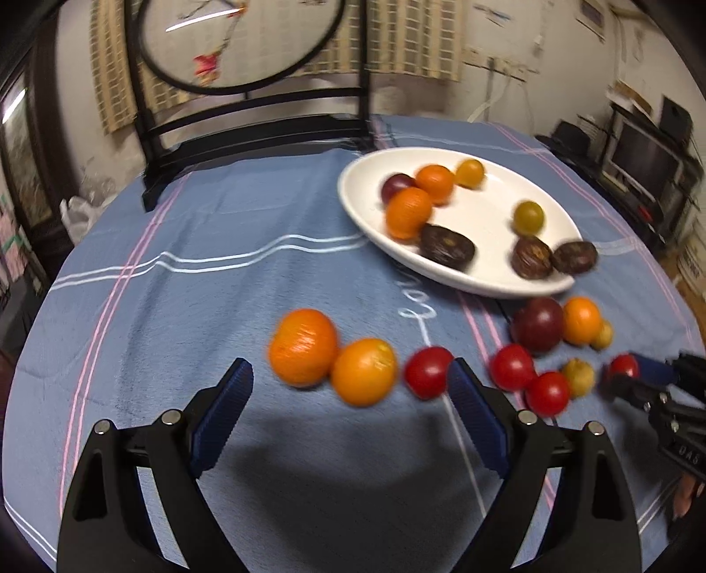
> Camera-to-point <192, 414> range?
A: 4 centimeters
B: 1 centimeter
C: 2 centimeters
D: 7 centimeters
D
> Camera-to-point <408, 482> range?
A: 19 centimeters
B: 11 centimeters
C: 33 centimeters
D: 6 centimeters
B
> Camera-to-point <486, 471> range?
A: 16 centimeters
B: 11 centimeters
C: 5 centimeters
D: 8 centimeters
B
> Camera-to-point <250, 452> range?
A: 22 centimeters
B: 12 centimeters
B
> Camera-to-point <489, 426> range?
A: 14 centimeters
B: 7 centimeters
B
